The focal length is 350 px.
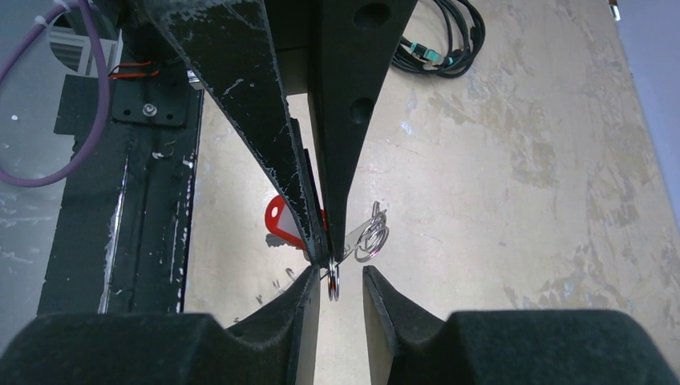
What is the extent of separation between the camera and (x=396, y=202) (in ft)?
1.374

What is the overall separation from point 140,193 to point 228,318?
0.150 metres

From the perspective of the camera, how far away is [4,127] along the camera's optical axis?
0.324 metres

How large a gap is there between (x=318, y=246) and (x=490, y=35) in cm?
54.4

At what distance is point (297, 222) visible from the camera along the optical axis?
5.24 inches

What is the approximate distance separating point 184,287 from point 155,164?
0.128 meters

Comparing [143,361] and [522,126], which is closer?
[143,361]

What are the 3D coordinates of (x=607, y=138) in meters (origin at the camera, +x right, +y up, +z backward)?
(0.421, 0.095, -0.556)

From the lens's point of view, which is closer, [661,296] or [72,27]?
[72,27]

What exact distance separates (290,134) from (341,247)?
0.062 meters

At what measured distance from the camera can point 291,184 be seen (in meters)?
0.118

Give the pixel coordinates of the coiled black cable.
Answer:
(437, 36)

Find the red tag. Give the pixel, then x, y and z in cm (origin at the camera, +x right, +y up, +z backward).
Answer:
(281, 220), at (-3.5, -1.3, -18.9)

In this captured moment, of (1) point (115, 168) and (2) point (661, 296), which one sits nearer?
(1) point (115, 168)

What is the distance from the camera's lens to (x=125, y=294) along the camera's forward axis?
314 mm

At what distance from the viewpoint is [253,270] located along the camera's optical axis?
0.354m

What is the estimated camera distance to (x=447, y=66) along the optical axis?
0.466 meters

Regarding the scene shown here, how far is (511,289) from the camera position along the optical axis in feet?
1.405

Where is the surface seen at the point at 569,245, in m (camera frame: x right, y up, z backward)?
(0.306, -0.066, -0.473)
